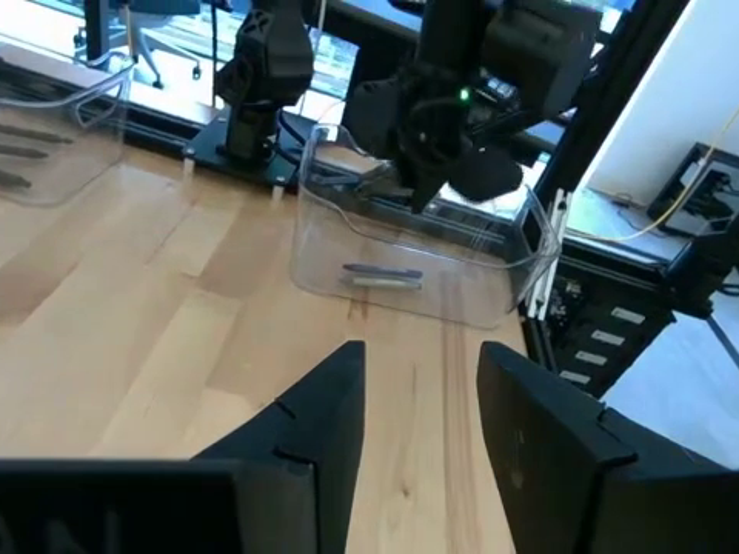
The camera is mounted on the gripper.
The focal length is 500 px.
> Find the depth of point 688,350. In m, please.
2.07 m
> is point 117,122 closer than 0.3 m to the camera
nope
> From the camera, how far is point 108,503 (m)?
0.04 m
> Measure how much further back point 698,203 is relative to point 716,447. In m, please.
1.34 m
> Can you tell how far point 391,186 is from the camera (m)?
0.62 m
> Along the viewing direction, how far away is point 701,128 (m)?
2.78 m
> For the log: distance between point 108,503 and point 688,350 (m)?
2.47 m
